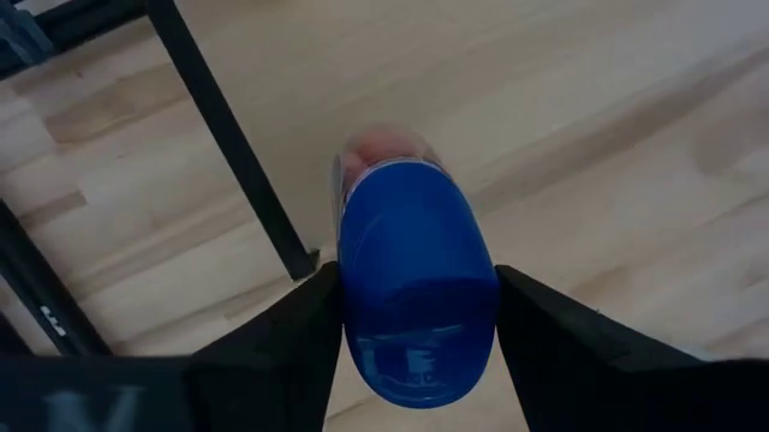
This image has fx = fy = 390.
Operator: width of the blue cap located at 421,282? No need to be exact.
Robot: about 4 cm
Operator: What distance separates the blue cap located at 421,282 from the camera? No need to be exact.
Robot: about 9 cm
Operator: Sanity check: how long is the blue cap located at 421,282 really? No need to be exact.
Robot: about 7 cm
